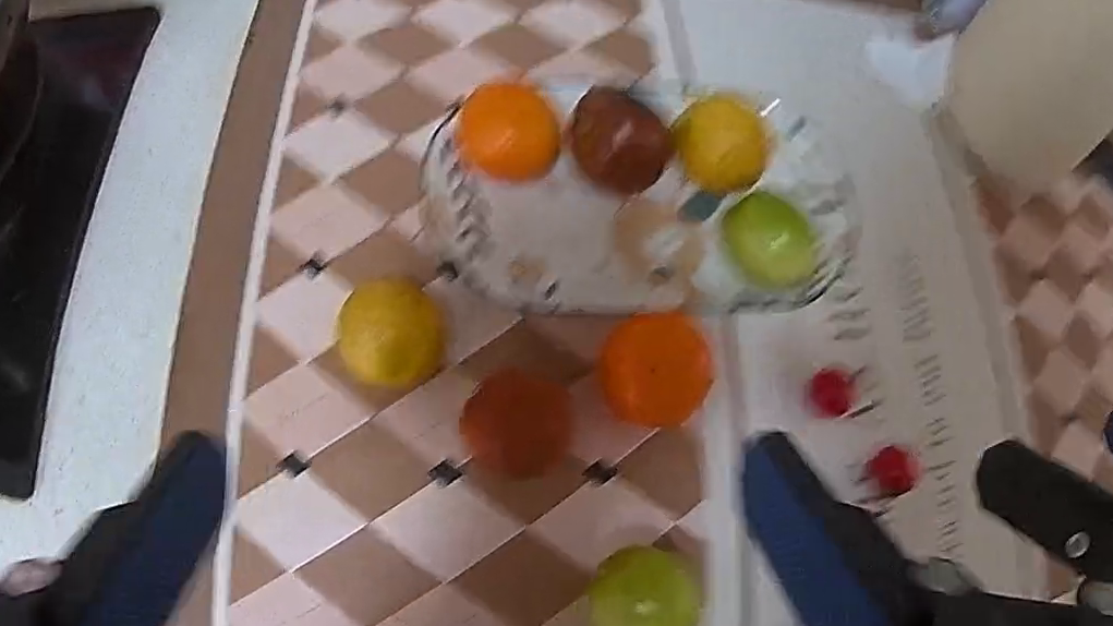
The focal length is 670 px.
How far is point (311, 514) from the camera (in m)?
0.333
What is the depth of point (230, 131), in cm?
44.0
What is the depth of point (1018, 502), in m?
0.108
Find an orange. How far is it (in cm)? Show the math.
Location: (653, 363)
Opposite edges: (656, 312), (656, 426)
Span in the image = 426 - 312 = 114 px
Physical span ≈ 5.9 cm
Distance = focal length · physical span / span in the image = 670 · 5.9 / 114 = 34.7 cm
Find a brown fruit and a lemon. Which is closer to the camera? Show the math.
Brown fruit: at (624, 147), depth ≈ 36.9 cm
Lemon: at (387, 324), depth ≈ 32.8 cm
Comparison: 32.8 < 36.9
Answer: lemon
